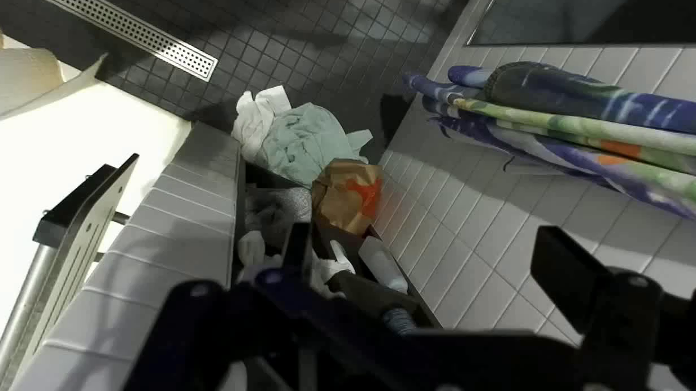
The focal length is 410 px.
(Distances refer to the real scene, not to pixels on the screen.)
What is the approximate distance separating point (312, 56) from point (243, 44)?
0.556 feet

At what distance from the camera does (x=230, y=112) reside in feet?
3.536

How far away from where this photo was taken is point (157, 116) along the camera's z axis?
1094 mm

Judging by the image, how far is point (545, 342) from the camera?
9.4 cm

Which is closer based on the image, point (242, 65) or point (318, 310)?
point (318, 310)

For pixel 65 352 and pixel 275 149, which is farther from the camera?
pixel 275 149

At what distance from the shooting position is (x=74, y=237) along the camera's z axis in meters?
0.607

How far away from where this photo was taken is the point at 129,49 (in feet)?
3.295

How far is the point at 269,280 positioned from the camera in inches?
4.43

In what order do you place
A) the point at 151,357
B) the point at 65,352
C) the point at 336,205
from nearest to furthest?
1. the point at 151,357
2. the point at 65,352
3. the point at 336,205

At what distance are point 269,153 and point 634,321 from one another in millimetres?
969

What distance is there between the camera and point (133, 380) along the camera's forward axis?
7.9 centimetres

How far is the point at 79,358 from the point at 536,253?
0.340 m

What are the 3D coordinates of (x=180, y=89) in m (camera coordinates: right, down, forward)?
(-0.423, -0.268, 1.050)

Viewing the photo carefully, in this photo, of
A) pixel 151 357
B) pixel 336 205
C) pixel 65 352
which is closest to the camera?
pixel 151 357

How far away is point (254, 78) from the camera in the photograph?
1.054 m

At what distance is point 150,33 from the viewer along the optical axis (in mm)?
995

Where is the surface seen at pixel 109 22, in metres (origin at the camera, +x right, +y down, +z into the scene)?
(-0.557, -0.406, 0.975)

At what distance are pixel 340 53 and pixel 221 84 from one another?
1.023 ft

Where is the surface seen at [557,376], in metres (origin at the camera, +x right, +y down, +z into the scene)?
(0.042, 0.036, 0.083)

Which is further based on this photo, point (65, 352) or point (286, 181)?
point (286, 181)

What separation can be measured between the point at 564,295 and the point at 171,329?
0.121m

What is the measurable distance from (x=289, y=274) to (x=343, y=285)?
538 mm
